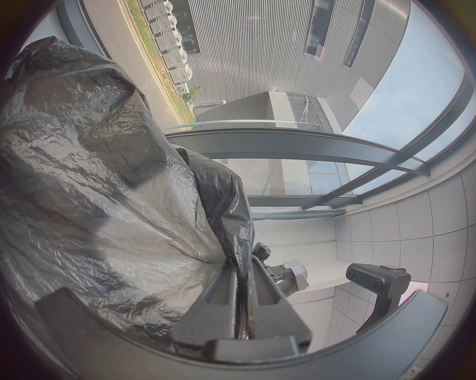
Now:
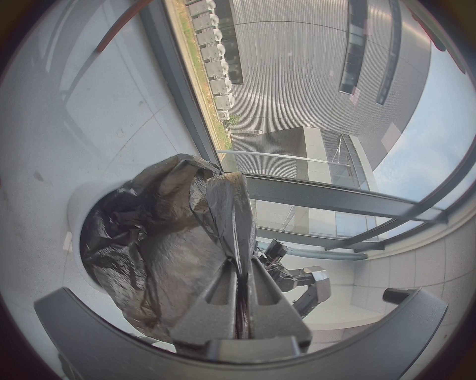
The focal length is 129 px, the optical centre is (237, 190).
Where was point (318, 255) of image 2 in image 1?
[296, 215]
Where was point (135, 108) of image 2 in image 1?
out of view
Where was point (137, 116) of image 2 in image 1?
out of view
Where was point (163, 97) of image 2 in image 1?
out of view
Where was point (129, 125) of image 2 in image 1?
out of view
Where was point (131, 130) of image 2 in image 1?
out of view
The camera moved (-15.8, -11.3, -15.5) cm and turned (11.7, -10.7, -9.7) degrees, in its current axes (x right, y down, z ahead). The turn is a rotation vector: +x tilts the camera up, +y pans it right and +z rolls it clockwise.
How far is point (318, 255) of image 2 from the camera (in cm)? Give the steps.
Same point in image 1: (296, 215)
Lens distortion: too large to triangulate
Depth by eye: about 239.3 cm
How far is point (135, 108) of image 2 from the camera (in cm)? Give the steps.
Same point in image 1: out of view, so can't triangulate
Depth by eye: about 30.7 cm
